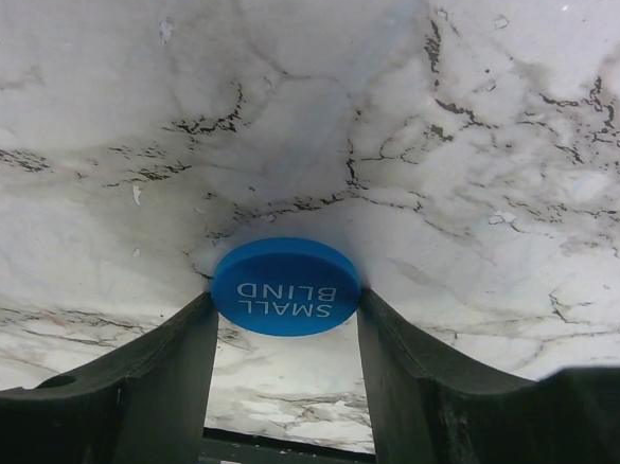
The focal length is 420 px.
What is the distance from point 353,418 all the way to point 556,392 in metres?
0.227

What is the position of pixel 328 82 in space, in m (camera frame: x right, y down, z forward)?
(0.004, -0.032, 0.089)

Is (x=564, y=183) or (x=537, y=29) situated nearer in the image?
(x=537, y=29)

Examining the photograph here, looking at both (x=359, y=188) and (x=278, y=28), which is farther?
(x=359, y=188)

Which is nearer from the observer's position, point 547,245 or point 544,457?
point 544,457

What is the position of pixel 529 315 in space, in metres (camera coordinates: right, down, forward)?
(0.085, 0.032, 0.160)

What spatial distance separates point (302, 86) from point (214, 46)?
20mm

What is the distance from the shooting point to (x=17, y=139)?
98mm

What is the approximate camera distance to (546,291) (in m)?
0.149

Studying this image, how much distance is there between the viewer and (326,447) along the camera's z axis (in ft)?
0.958

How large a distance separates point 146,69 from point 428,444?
8.8cm

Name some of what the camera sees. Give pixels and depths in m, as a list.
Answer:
- blue disc (286, 287): 0.133 m

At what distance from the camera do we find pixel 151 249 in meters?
0.128

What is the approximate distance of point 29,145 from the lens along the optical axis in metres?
0.100

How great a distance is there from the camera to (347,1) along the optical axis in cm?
7.8

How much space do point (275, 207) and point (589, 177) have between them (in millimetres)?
84

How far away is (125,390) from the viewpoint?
2.75 inches

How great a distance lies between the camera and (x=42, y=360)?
0.184m
